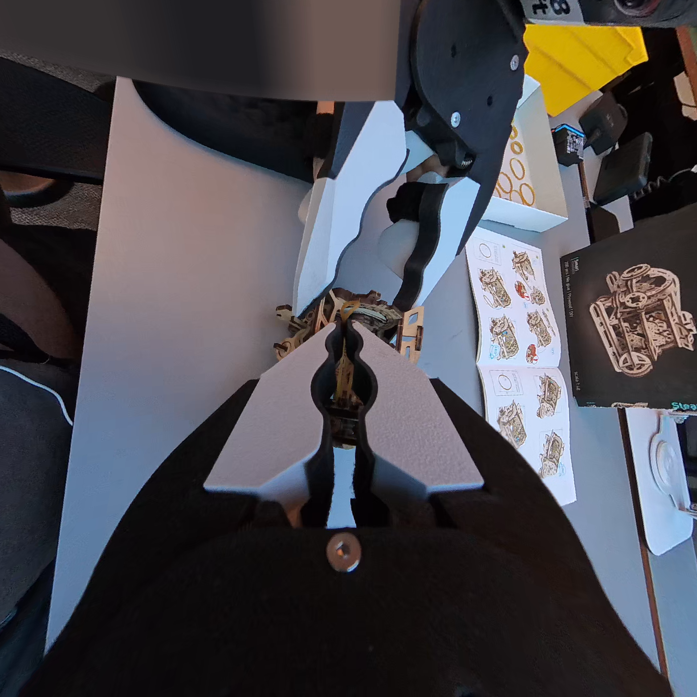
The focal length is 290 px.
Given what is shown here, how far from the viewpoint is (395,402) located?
86 mm

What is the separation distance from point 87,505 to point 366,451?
16.1 cm

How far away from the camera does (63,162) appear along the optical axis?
247 mm

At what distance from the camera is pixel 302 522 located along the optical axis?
7.31 inches

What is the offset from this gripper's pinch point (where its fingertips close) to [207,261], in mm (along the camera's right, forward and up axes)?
(-89, 36, 43)

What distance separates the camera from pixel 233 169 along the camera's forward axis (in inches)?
8.10

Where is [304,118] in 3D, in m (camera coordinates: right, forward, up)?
(-0.033, 0.216, 0.171)

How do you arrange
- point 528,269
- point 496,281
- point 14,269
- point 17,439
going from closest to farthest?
point 17,439, point 14,269, point 496,281, point 528,269

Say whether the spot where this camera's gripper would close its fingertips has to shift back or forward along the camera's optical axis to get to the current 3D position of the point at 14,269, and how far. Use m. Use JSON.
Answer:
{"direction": "forward", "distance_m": 0.037}

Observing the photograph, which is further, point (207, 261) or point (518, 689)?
point (207, 261)

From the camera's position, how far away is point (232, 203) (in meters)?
0.202

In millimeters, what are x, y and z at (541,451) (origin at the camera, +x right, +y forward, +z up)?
(207, 313, -110)

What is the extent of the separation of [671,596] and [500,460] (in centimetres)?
60.7

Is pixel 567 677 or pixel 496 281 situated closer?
pixel 567 677

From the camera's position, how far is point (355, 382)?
10.9 cm

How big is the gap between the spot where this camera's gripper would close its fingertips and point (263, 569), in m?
0.117

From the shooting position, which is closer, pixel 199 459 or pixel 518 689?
pixel 518 689

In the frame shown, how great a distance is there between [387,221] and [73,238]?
0.980 feet

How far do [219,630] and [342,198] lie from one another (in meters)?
0.137

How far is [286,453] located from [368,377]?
0.038 metres

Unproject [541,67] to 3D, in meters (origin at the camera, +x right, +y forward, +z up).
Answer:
(0.242, 0.368, 0.353)

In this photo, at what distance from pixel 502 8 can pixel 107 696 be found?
23.0cm

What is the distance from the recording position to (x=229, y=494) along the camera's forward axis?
0.063 meters

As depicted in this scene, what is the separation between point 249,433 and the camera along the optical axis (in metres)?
0.077

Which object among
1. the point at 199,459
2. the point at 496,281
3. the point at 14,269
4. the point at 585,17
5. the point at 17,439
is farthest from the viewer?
the point at 496,281

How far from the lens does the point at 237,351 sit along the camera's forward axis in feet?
0.620

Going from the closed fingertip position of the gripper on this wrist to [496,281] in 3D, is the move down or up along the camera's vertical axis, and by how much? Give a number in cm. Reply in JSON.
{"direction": "up", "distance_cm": 6.0}
